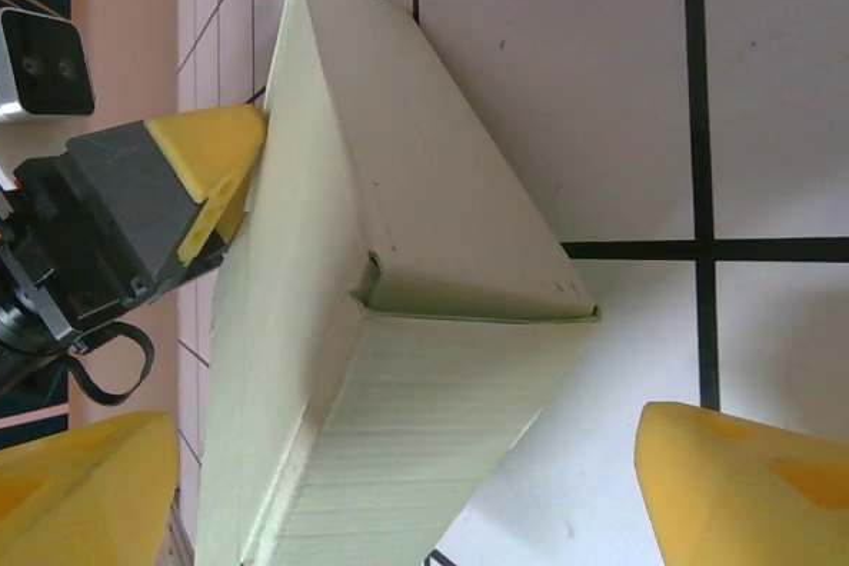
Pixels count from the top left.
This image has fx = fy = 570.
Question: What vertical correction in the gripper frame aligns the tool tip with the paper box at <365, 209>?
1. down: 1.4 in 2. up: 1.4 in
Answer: 2. up: 1.4 in

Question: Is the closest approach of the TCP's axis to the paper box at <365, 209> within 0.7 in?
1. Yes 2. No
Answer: 2. No

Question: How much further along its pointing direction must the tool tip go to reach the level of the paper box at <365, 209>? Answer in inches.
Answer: 0.5 in

